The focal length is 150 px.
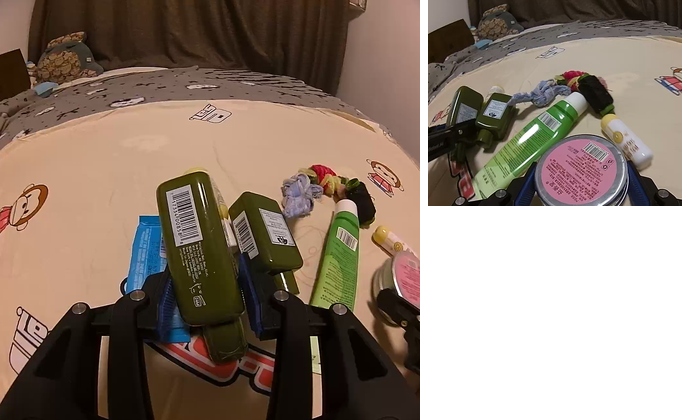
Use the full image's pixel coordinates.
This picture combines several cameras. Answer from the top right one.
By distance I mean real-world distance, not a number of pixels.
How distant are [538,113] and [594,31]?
51.3 centimetres

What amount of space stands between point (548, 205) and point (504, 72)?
1.289ft

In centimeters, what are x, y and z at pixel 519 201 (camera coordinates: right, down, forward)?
(-2.2, 5.2, 6.8)

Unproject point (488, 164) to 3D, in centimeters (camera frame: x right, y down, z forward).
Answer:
(-7.6, 6.3, 14.5)

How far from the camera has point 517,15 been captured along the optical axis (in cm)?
146.8

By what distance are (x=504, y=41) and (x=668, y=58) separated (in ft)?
4.14

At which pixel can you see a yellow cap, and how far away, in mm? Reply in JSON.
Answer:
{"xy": [608, 120], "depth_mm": 139}

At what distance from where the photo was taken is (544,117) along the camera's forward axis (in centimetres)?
17.0

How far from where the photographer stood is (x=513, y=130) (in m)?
0.19

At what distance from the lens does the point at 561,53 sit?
1.302ft

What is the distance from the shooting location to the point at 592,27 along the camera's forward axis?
0.72 meters

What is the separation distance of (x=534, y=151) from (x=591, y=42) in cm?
38.8

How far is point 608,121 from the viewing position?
13.8 cm

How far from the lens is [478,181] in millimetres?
134

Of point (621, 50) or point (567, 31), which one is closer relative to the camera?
point (621, 50)

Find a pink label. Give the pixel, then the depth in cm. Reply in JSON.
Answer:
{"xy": [580, 175], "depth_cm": 8.6}

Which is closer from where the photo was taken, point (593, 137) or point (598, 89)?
point (593, 137)

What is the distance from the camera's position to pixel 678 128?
0.12 metres
